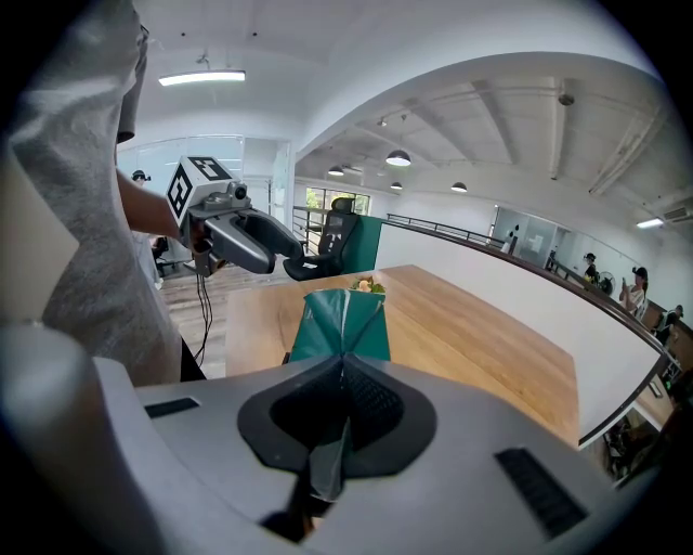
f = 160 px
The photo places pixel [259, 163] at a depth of 3499 mm.
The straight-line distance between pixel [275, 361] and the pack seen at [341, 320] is 289 mm.
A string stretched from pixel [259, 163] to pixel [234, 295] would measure 4692 mm.
